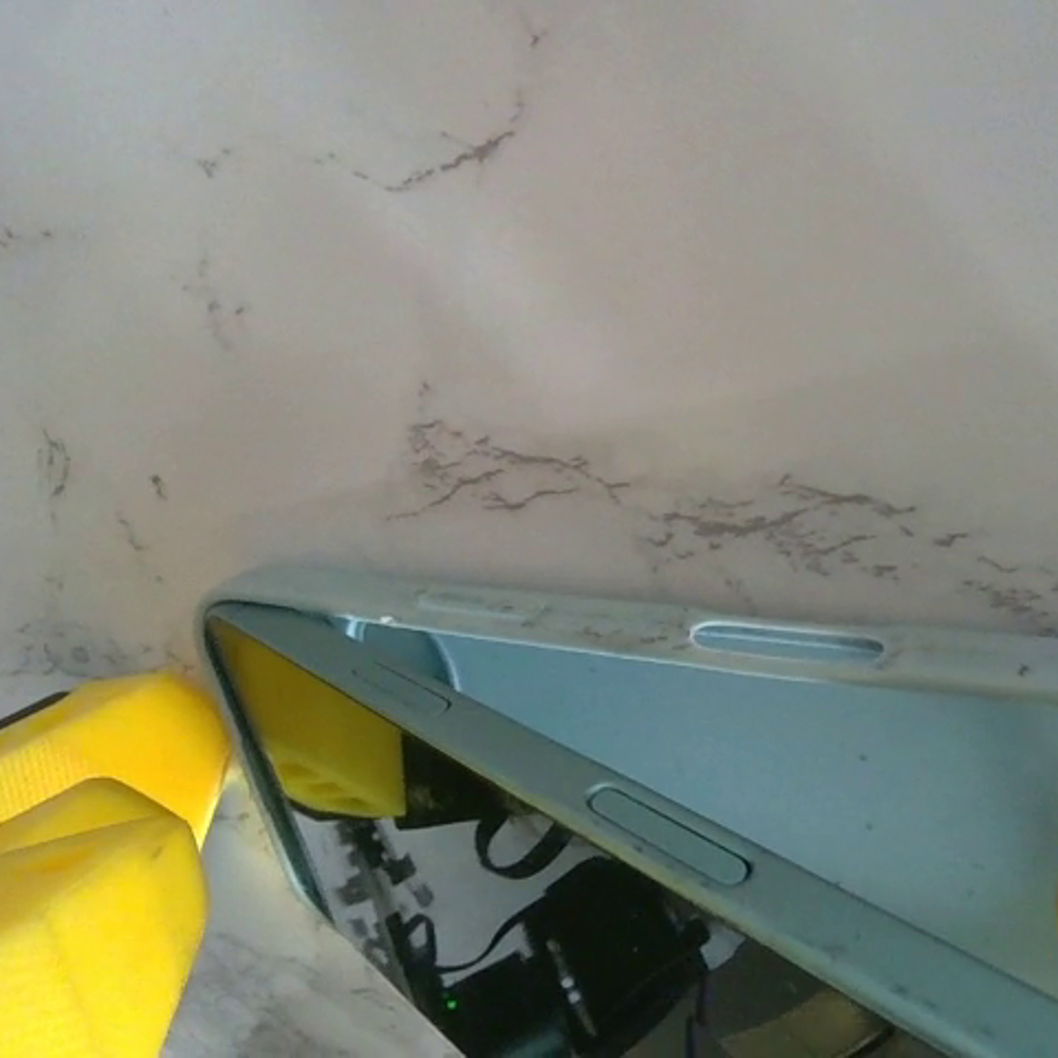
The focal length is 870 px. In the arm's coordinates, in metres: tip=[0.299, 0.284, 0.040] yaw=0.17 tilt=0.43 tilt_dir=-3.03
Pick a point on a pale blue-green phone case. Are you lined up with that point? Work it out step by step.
Pale blue-green phone case: pixel (805, 642)
Spot straight below the gripper: (720, 732)
Error right in the picture ≈ 0.011 m
Error up in the picture ≈ 0.017 m
Picture right, in the arm's axes = (cos(yaw), sin(yaw)) = (cos(0.17), sin(0.17)) = (0.986, 0.169)
Picture up, in the arm's axes = (-sin(yaw), cos(yaw)) = (-0.169, 0.986)
Move = error right * picture right + error up * picture up = 0.011 * (0.986, 0.169) + 0.017 * (-0.169, 0.986) = (0.008, 0.019) m
New position = tip + move = (0.299, 0.284) + (0.008, 0.019) = (0.307, 0.303) m
Length of the move = sqrt(0.008^2 + 0.019^2) = 0.021 m
Lined up (within 0.02 m)? 0.021 >= 0.02, so no
